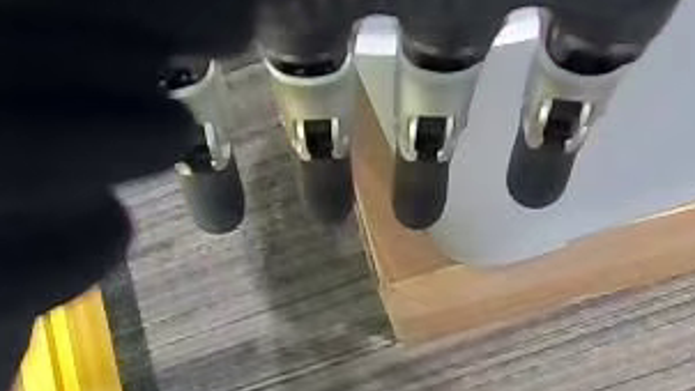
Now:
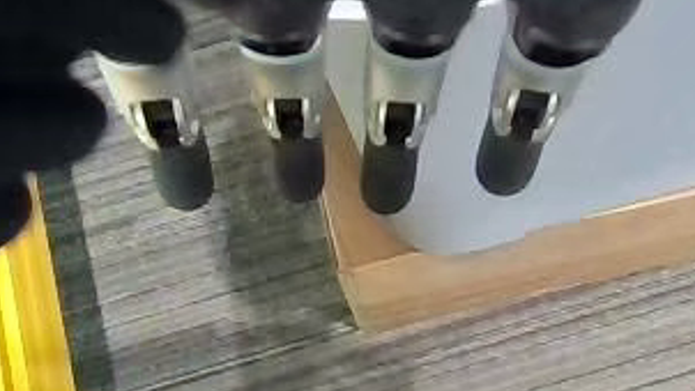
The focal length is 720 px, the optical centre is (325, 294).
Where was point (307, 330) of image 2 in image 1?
[346, 344]
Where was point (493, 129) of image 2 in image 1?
[525, 141]
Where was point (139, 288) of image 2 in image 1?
[181, 309]
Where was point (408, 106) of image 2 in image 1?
moved
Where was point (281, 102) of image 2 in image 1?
moved
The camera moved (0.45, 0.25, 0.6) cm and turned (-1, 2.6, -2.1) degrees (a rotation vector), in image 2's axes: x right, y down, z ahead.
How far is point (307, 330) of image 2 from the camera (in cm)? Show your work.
Same point in image 1: (346, 344)
Lens distortion: small
Without the rotation = (346, 344) rotated by (1, -2.6, 2.1) degrees = (312, 332)
Shift in x = 312 − 307 = 5 px, too small to triangulate
Depth ≈ 67.7 cm
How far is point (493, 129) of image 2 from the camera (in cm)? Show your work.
Same point in image 1: (525, 141)
Lens distortion: small
Without the rotation = (525, 141) rotated by (1, -2.6, 2.1) degrees = (497, 136)
Shift in y = 136 − 129 = 7 px, too small to triangulate
Depth ≈ 19.3 cm
